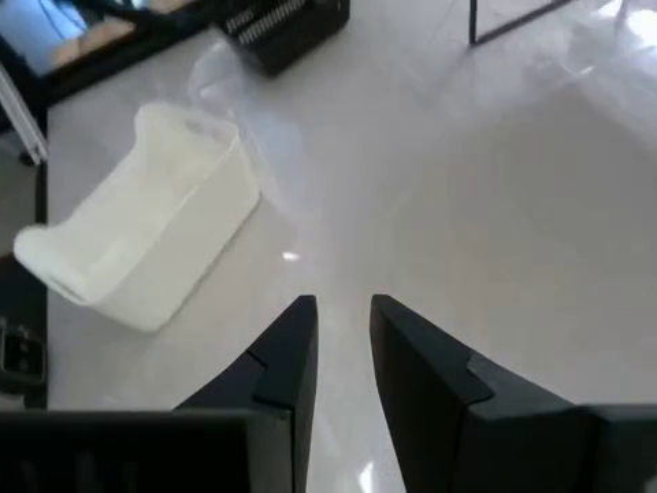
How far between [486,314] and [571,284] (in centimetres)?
6.7

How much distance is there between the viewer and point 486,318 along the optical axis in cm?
34.3

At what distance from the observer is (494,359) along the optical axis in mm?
327

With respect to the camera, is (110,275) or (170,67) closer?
(110,275)

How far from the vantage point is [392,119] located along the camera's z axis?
47.6 cm

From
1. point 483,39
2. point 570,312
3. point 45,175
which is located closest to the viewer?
point 570,312

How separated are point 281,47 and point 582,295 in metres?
0.428

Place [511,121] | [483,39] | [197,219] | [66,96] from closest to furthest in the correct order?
1. [197,219]
2. [511,121]
3. [483,39]
4. [66,96]

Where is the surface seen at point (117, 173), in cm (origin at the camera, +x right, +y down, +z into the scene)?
(-21.8, -7.5, 44.7)

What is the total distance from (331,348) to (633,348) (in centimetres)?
21.2

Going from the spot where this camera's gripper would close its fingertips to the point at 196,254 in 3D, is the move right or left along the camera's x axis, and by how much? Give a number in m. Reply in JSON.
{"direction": "left", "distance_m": 0.125}

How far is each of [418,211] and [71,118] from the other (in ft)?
1.788

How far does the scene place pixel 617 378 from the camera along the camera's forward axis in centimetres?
30.2

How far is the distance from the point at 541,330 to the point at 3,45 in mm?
735

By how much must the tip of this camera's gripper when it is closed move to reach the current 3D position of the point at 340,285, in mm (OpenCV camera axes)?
(3, 15, 277)

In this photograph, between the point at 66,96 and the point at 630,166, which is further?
the point at 66,96

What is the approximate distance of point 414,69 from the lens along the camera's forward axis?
510 mm

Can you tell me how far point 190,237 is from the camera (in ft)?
1.249

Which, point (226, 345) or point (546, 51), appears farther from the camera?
point (546, 51)

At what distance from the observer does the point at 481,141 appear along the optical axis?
431mm

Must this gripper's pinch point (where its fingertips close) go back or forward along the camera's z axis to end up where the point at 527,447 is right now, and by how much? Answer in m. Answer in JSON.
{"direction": "back", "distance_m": 0.061}

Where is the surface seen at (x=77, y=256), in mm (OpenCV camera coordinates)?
(-252, 10, 435)

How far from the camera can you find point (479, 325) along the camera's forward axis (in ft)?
1.121

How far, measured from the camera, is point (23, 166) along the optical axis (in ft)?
2.018

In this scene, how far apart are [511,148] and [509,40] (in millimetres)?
160

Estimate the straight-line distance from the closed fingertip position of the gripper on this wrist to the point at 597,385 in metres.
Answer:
0.271

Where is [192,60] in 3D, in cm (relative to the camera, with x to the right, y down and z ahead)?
(-19.9, -27.0, 63.8)
